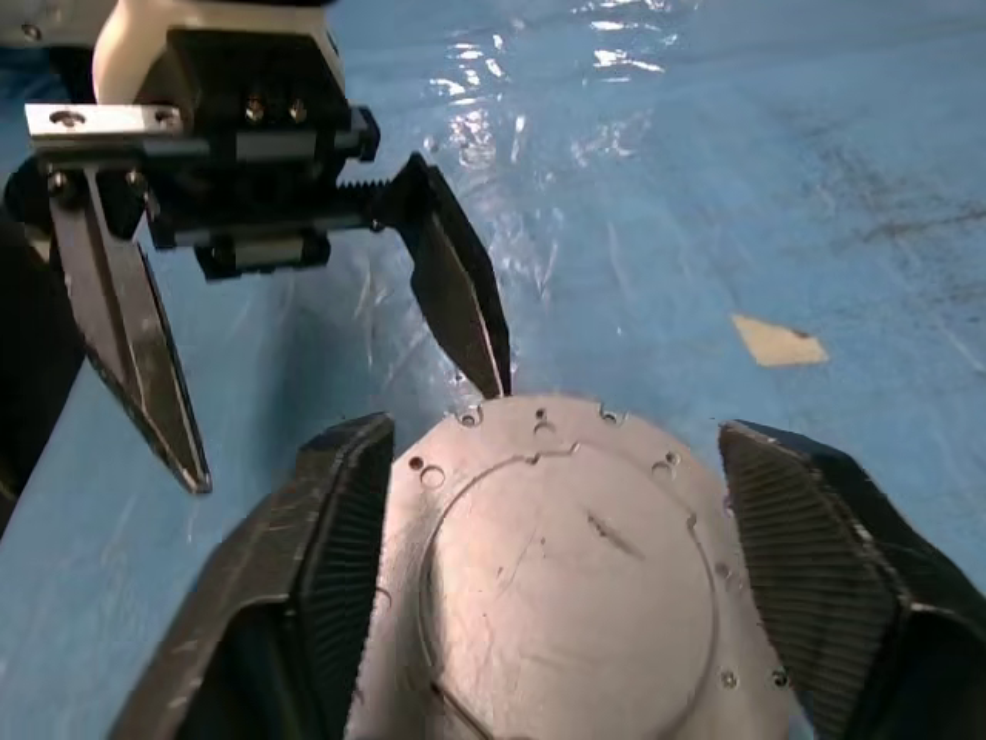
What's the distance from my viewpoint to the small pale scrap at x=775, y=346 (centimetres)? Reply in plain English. The small pale scrap at x=775, y=346 sits 21.8 centimetres from the camera.
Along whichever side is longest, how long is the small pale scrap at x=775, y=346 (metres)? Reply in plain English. In real life, the small pale scrap at x=775, y=346 is about 0.029 metres long.
